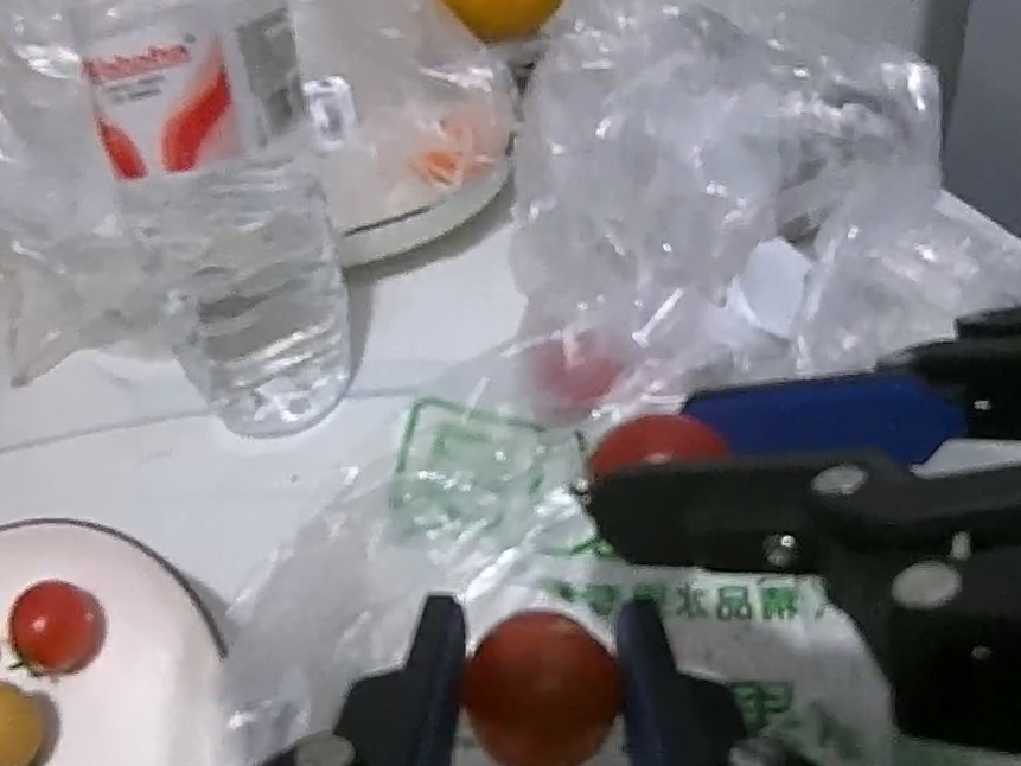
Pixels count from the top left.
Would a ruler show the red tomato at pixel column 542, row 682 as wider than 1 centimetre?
yes
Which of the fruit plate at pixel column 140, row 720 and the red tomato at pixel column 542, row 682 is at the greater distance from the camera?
the fruit plate
